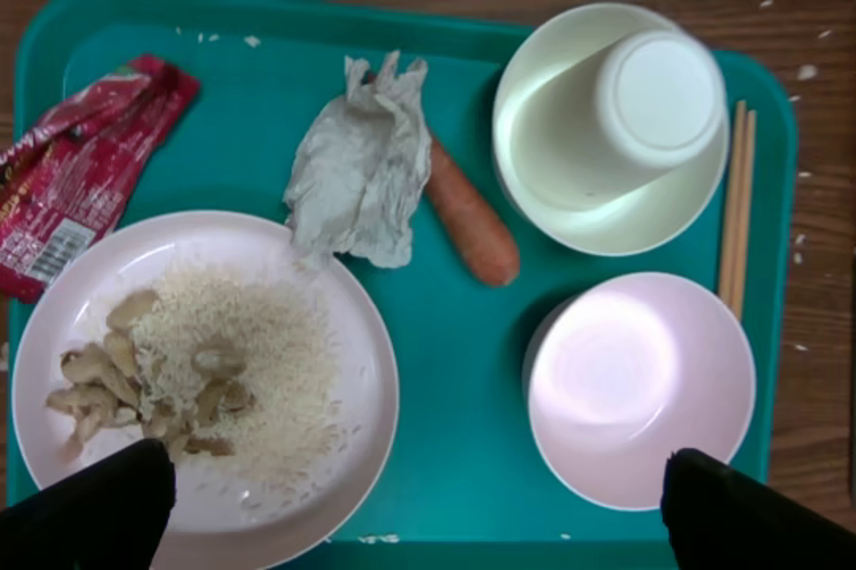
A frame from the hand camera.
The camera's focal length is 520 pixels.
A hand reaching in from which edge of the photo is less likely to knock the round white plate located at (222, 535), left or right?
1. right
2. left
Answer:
1. right
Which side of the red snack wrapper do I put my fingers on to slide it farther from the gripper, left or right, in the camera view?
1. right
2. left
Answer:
1. right
